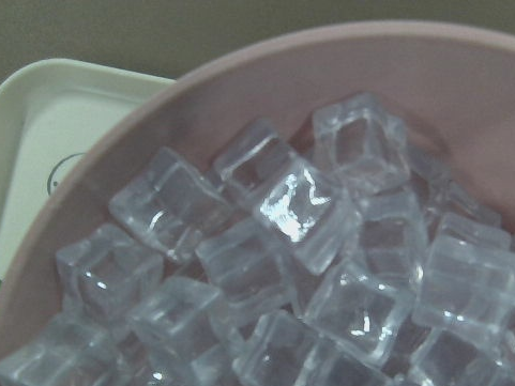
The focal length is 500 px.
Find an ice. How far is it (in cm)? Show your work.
Position in the image: (168, 207)
Edge pixels: (138, 176), (202, 239)
Size in the image = sqrt((202 - 138)^2 + (239 - 176)^2) = 90 px
True size ≈ 2.5 cm
Distance from the camera = focal length * true size / size in the image = 500 * 2.5 / 90 = 13.9 cm
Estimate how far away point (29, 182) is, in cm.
22.7
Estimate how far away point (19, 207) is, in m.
0.227
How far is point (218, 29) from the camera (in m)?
0.222
